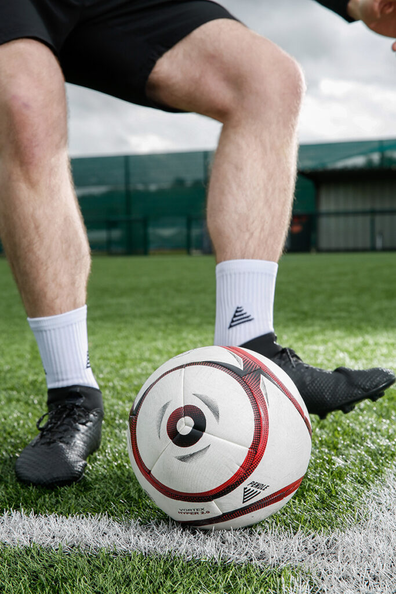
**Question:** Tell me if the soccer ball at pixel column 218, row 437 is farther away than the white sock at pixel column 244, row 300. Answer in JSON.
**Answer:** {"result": false}

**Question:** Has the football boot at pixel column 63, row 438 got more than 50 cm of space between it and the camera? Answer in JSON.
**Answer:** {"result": true}

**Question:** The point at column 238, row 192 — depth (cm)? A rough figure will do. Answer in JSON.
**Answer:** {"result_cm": 125}

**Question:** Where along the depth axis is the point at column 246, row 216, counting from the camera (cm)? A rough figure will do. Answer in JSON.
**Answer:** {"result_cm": 124}

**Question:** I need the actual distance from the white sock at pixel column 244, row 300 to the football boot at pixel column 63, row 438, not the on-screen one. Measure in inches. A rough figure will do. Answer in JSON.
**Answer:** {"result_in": 13}

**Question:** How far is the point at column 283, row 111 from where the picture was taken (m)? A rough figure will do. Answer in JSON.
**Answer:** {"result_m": 1.26}

